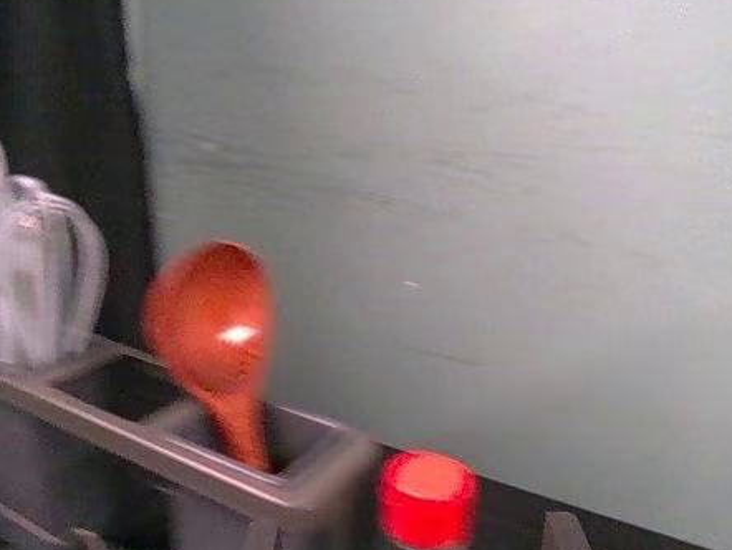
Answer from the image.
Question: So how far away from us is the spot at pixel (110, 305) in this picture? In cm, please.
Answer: 100.3 cm

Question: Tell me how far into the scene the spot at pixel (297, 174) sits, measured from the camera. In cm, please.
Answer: 87.3 cm

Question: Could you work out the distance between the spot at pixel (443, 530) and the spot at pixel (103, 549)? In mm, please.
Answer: 266 mm

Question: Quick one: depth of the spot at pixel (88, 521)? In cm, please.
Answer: 35.8 cm

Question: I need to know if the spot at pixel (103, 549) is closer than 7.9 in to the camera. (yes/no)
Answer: no

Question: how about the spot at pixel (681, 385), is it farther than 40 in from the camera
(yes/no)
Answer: no

